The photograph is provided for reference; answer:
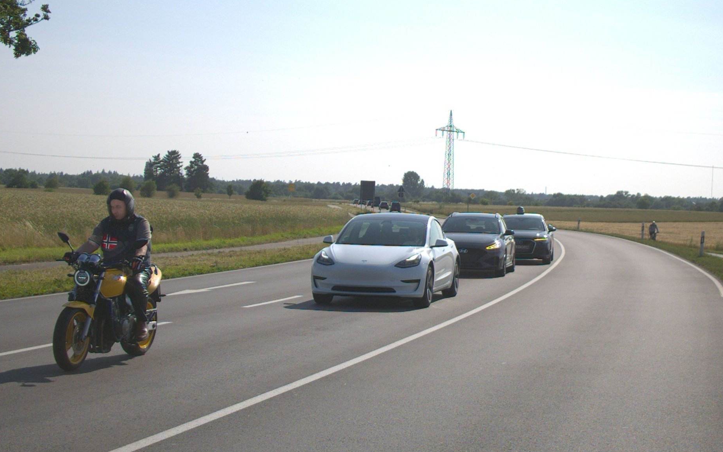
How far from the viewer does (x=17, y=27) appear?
35.0 m

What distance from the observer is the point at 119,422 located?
30.3 feet

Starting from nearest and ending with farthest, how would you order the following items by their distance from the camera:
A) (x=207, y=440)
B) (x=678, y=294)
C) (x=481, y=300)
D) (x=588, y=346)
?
(x=207, y=440), (x=588, y=346), (x=481, y=300), (x=678, y=294)

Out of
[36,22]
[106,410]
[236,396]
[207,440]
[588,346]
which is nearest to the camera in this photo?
[207,440]

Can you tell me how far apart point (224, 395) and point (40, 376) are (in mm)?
1878

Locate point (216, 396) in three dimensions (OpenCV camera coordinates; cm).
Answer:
(-114, 133, 1059)

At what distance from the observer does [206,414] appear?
9690 mm

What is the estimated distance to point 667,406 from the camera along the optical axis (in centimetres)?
1086

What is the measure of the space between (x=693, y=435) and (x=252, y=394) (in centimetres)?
346

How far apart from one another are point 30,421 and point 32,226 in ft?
111

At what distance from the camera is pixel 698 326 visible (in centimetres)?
1875

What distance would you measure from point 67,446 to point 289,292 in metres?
15.1

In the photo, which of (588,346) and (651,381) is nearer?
(651,381)

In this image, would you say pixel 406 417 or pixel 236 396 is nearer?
pixel 406 417

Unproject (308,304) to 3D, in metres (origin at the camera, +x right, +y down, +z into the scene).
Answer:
(-0.82, 1.20, 20.61)

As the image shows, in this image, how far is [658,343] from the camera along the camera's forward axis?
16127 mm

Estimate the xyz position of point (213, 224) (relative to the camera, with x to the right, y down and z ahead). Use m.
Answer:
(-6.24, -0.06, 56.68)

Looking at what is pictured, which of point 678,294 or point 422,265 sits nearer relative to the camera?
point 422,265

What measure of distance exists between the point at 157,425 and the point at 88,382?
2099mm

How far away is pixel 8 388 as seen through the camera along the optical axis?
35.2 ft

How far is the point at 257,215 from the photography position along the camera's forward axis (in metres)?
64.2

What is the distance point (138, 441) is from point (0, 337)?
6.84m

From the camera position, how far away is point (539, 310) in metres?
20.7
